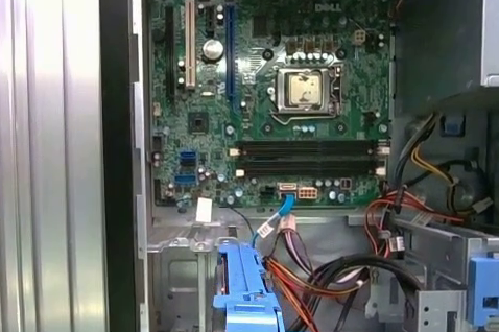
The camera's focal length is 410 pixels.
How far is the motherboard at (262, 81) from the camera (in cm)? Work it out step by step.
Real size ≈ 24.4 cm
Endpoints: (151, 81), (388, 81)
Size in pixels = 388 − 151 = 237 px
Depth = focal length × real size ÷ size in pixels = 410 × 24.4 ÷ 237 = 42.2 cm
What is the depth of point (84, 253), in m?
0.461
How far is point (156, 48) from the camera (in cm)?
42.5
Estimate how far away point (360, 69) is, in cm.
42.2
